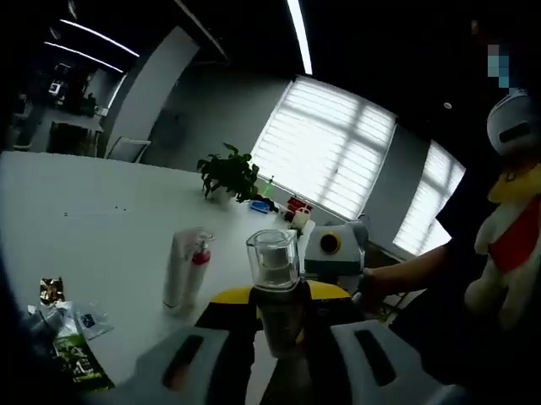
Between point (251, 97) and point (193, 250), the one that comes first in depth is point (193, 250).
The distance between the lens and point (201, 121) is 272cm.
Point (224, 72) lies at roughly 263cm from the camera.
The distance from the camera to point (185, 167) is 280cm.
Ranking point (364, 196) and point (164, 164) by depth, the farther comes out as point (164, 164).
